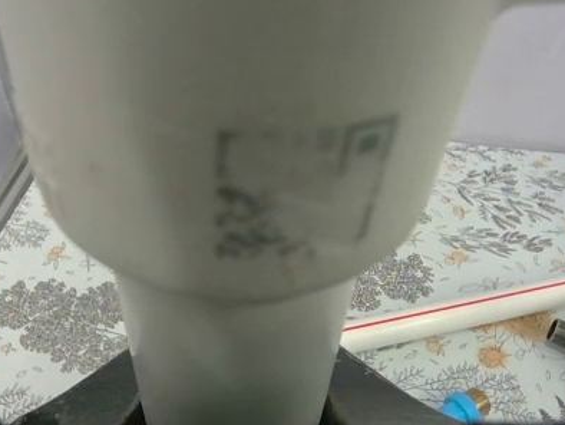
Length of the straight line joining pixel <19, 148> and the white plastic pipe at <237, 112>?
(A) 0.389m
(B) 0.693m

(B) 0.693m

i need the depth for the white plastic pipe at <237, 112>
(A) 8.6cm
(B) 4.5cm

(B) 4.5cm

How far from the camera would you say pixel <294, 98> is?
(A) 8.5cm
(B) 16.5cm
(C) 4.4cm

(C) 4.4cm

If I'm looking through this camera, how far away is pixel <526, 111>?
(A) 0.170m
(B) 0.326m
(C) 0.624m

(C) 0.624m

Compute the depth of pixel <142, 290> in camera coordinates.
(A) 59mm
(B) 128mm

(A) 59mm

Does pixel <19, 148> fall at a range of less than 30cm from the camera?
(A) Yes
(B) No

(B) No

